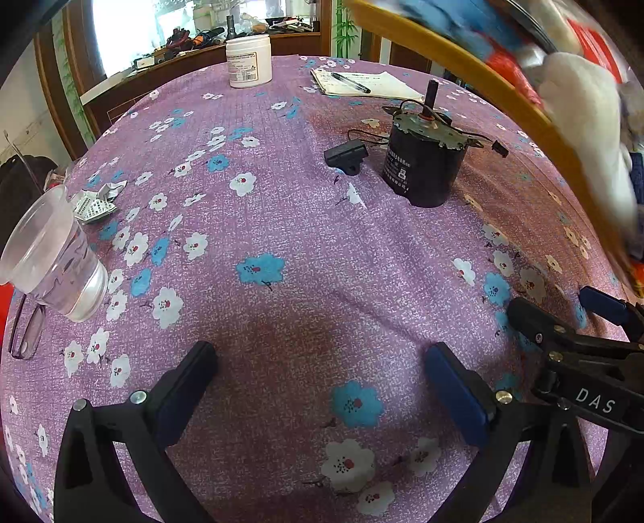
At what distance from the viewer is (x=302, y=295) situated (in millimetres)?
124

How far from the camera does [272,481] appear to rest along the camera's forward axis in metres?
0.075

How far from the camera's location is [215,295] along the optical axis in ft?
0.400
